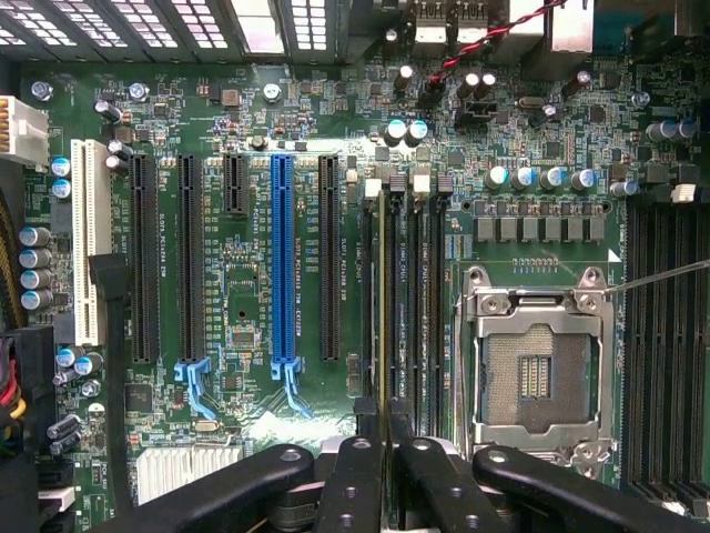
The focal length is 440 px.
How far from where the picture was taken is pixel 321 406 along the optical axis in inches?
7.92

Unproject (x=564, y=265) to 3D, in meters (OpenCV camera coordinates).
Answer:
(0.099, -0.003, 0.204)

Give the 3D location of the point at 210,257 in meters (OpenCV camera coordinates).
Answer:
(-0.065, -0.007, 0.197)

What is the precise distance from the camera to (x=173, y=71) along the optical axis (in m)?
0.19

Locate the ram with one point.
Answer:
[383,301]

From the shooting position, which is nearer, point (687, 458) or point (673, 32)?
point (673, 32)

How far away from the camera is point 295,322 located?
198 mm

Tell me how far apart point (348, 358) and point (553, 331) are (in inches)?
3.75

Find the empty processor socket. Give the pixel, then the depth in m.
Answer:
(535, 372), 0.203 m

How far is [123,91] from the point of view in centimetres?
19.3

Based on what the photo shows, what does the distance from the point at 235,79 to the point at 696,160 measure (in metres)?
0.22

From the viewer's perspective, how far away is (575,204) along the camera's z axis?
0.20 meters

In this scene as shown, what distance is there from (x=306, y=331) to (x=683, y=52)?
8.55 inches

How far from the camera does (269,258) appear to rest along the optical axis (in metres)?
0.20

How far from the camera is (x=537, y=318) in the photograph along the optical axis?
0.20m

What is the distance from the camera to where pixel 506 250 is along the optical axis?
0.665ft

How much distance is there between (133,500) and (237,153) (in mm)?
166

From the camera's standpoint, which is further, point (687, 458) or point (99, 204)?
point (687, 458)
